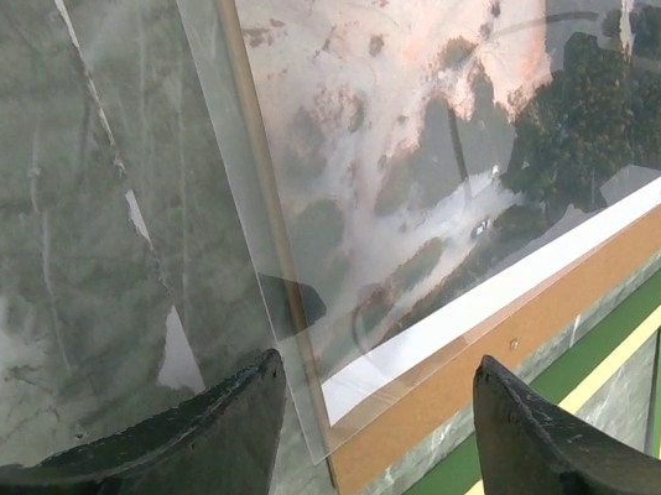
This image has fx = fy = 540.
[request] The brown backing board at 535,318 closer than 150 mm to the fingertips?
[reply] Yes.
